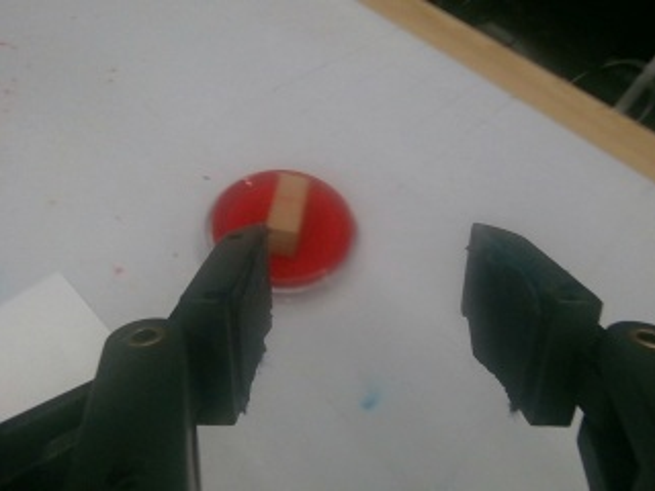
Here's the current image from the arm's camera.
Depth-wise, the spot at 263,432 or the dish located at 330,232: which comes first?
The spot at 263,432
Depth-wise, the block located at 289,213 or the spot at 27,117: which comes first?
The block located at 289,213
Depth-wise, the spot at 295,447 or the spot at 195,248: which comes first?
The spot at 295,447
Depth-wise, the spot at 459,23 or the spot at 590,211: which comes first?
The spot at 590,211
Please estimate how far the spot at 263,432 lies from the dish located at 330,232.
4.1 inches
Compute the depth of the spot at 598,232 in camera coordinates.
11.1 inches
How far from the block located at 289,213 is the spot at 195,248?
2.3 inches
